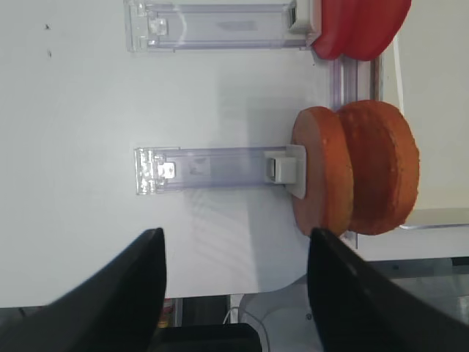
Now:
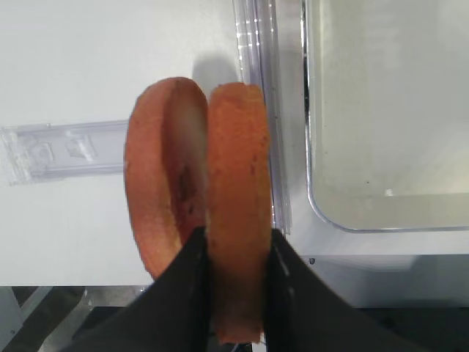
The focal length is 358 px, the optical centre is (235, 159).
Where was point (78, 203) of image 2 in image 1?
[185, 214]
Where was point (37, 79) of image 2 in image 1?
[180, 114]
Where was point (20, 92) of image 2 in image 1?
[164, 122]
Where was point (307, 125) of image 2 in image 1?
hidden
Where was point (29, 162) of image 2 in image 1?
[154, 177]
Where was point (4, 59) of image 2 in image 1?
[159, 97]
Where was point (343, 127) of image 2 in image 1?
hidden
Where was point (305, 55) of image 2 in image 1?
hidden
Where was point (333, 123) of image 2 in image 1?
hidden
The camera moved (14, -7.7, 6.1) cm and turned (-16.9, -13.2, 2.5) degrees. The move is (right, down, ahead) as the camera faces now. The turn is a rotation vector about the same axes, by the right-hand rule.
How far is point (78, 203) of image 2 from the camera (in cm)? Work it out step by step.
Same point in image 1: (185, 214)
Lens distortion: small
With the camera's turn undone = (185, 214) rotated by (16.9, 13.2, -2.5) degrees = (269, 107)
Shift in x = 269 − 78 = 191 px
Pixels from centre = 269 − 235 = 34 px
Depth = (focal length × move right − pixels from centre × move ahead) ÷ shift = (358 × 14 − 34 × 6.1) ÷ 191 = (5012 − 207.4) ÷ 191 = 4804.6 ÷ 191 = 25.2 cm
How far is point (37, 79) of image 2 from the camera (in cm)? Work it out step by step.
Same point in image 1: (180, 114)
Lens distortion: small
With the camera's turn undone = (180, 114) rotated by (16.9, 13.2, -2.5) degrees = (258, 1)
Shift in x = 258 − 37 = 221 px
Pixels from centre = 258 − 235 = 23 px
Depth = (focal length × move right − pixels from centre × move ahead) ÷ shift = (358 × 14 − 23 × 6.1) ÷ 221 = (5012 − 140.3) ÷ 221 = 4871.7 ÷ 221 = 22.0 cm
